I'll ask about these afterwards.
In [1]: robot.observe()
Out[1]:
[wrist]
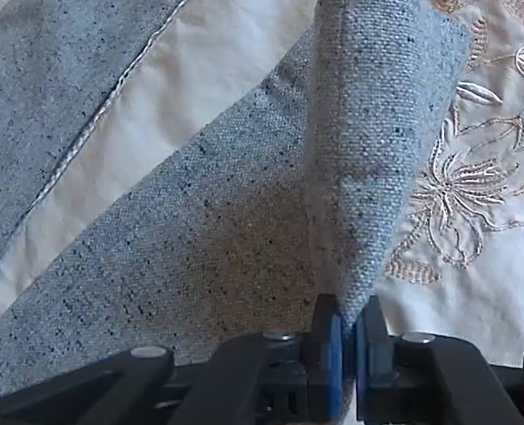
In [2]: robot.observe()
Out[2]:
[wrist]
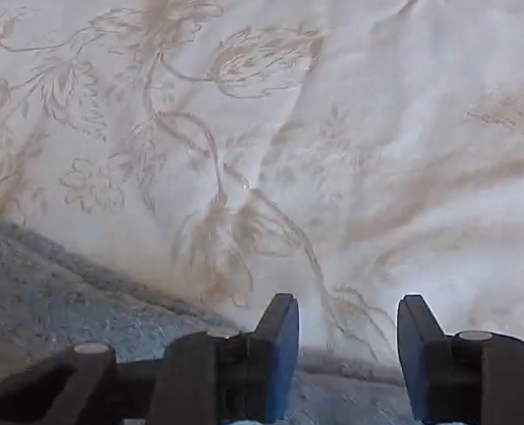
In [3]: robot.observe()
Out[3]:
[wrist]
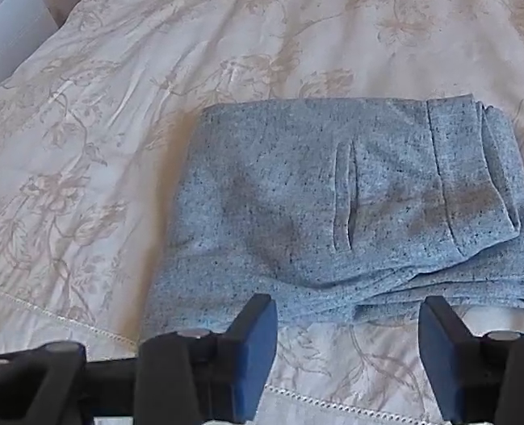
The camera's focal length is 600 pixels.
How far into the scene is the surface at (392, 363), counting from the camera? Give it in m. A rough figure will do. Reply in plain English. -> I'd estimate 0.41 m.
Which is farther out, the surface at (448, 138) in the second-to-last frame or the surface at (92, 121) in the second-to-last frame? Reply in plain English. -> It would be the surface at (92, 121) in the second-to-last frame.
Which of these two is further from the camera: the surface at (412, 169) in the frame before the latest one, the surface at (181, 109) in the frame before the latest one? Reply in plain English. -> That would be the surface at (181, 109) in the frame before the latest one.
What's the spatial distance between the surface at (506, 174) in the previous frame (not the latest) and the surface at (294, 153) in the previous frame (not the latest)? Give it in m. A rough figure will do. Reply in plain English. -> That's roughly 0.09 m.
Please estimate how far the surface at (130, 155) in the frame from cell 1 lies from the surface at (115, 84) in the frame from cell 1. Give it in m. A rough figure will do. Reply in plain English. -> About 0.04 m, straight-line.
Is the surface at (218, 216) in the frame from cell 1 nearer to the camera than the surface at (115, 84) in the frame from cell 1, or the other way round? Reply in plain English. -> The surface at (218, 216) in the frame from cell 1, I think.
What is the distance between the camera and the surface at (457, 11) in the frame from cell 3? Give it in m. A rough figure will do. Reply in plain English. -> About 0.63 m.
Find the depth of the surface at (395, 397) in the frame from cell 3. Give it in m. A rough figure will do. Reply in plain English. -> That's 0.39 m.
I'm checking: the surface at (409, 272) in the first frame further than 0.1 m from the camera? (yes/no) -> Yes
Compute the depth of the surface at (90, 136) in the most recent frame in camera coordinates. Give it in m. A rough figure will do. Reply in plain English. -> I'd estimate 0.67 m.
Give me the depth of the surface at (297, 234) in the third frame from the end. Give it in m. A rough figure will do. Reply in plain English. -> It's roughly 0.22 m from the lens.
